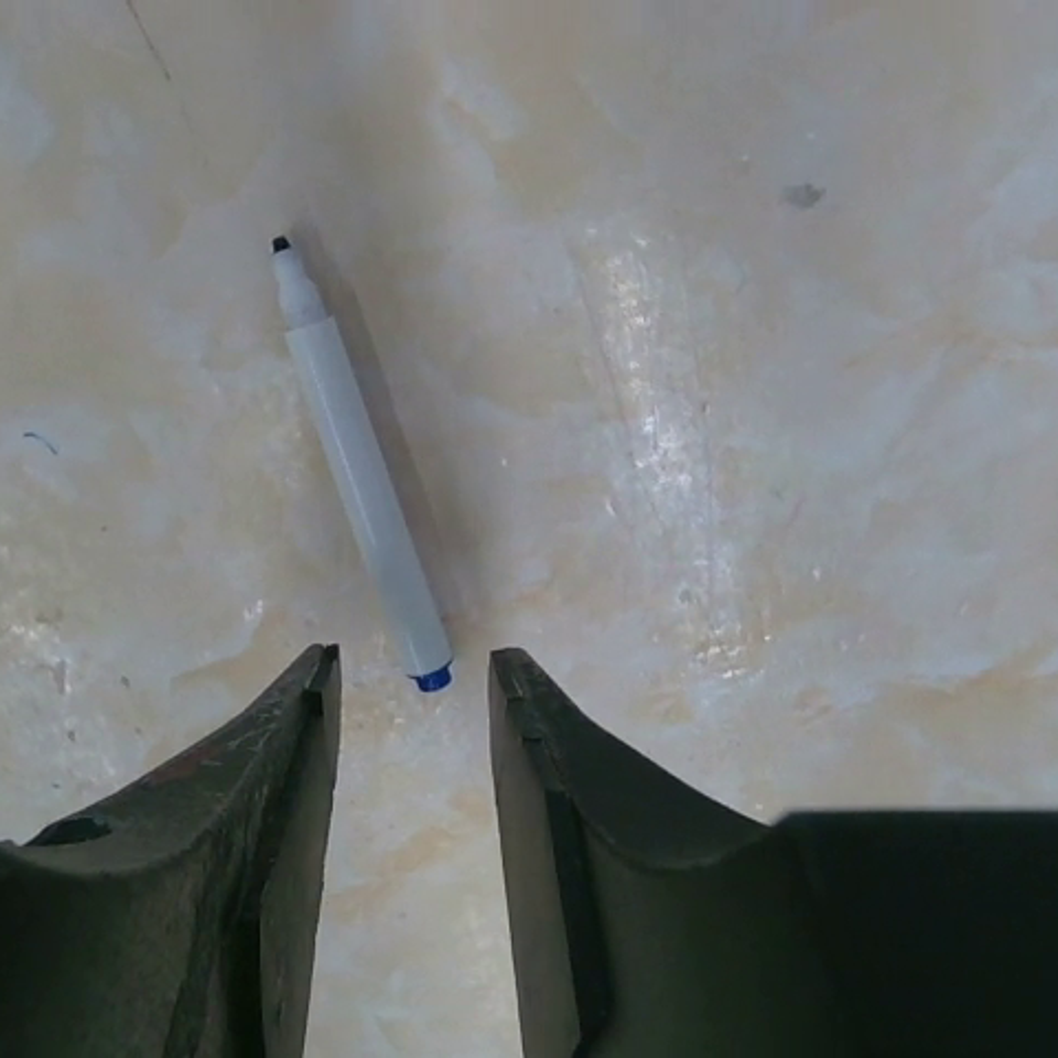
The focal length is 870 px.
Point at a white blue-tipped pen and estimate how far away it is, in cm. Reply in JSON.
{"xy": [314, 336], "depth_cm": 14.5}
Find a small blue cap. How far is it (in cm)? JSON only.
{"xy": [441, 677], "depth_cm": 16.5}
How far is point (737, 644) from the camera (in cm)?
17.0
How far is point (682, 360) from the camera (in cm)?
15.1
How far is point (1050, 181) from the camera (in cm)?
14.1
